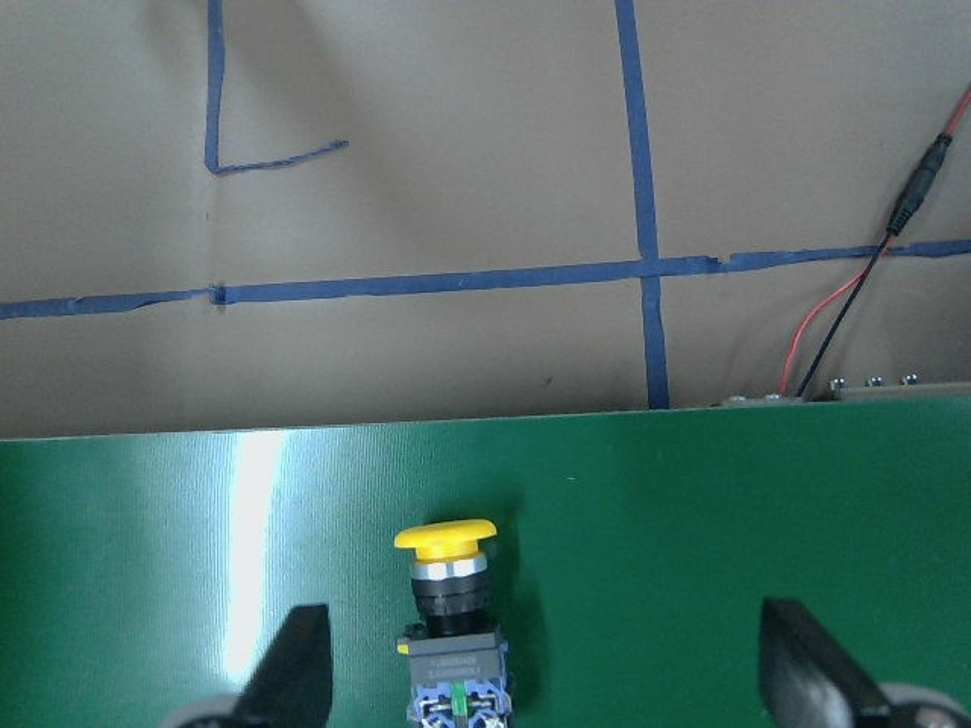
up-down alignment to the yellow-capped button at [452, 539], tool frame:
down by 0.8 inches
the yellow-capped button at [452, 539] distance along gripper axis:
4.1 inches
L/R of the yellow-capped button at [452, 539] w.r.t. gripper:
left
